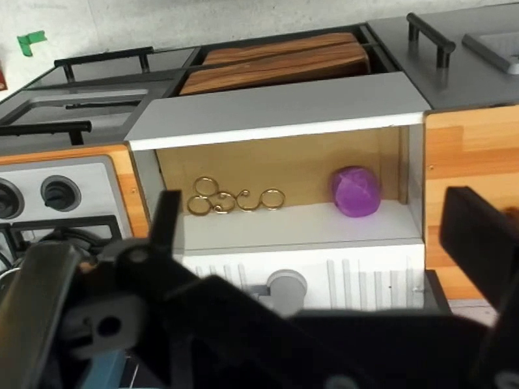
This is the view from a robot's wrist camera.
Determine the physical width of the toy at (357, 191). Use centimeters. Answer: 6 centimeters
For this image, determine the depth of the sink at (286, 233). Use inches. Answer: 25 inches
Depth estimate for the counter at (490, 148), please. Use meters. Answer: 0.50 meters
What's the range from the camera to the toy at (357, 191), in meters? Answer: 0.62 meters
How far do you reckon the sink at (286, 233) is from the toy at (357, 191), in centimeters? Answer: 11 centimeters
